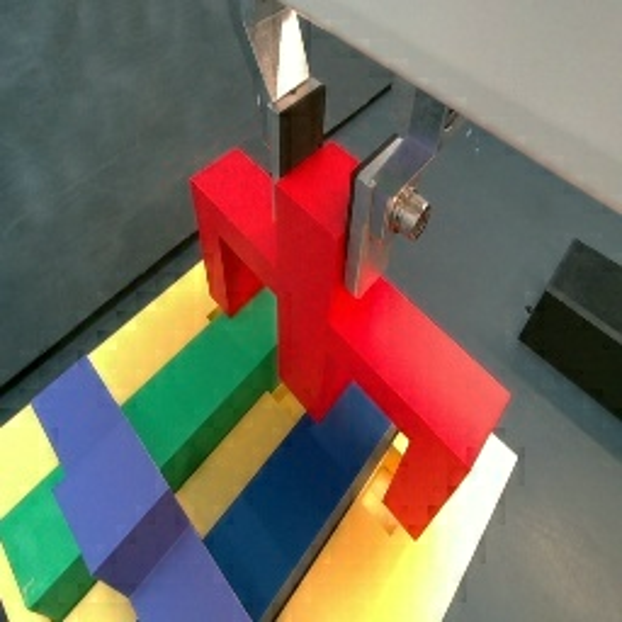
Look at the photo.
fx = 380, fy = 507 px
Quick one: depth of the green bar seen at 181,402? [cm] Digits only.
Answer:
20.2
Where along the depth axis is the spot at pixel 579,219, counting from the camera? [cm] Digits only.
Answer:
41.0
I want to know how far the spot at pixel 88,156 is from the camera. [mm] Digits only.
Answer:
322
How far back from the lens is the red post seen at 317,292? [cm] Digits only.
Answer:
14.5
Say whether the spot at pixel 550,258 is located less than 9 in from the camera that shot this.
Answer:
Nope.
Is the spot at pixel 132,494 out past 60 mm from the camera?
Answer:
Yep.
